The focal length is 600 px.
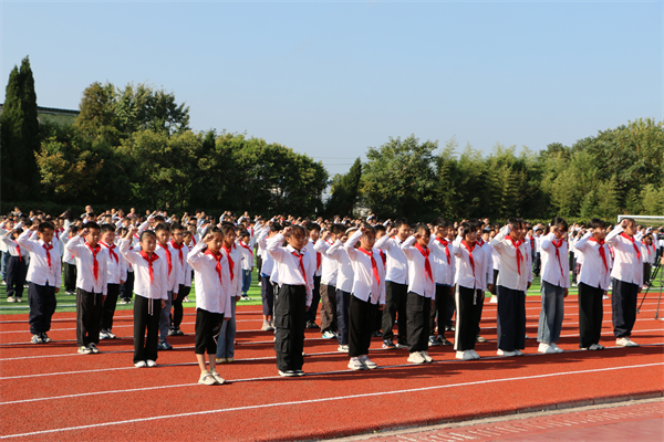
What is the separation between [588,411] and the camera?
262 inches

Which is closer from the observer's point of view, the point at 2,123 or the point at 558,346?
the point at 558,346

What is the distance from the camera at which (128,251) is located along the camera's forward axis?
7926mm

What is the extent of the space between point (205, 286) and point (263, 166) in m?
35.8

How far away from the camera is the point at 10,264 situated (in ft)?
47.5

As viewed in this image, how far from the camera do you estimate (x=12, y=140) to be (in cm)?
3419

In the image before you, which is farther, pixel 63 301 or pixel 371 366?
pixel 63 301

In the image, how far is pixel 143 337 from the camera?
7.95 m

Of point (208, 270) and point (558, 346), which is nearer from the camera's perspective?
point (208, 270)

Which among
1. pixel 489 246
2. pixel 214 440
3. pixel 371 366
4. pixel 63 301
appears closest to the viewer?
pixel 214 440

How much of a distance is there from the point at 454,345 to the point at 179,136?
33.0m

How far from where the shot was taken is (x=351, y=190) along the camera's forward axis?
46781 mm

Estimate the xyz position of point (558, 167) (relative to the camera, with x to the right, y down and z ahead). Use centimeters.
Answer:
(2335, -554, 6172)

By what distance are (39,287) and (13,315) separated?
3401 millimetres

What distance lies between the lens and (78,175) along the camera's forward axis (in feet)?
113

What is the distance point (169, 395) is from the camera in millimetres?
6684

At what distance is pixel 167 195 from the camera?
1521 inches

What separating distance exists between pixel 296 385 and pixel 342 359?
1.63 meters

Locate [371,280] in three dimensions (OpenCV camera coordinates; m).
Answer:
(0.53, 0.80, 8.09)

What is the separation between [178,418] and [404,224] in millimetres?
4372

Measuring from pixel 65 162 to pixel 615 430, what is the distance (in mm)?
33909

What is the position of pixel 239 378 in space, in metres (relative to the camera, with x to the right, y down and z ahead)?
(-1.16, 1.98, 7.52)

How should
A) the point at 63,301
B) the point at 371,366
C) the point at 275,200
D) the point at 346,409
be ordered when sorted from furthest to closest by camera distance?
the point at 275,200 > the point at 63,301 > the point at 371,366 > the point at 346,409
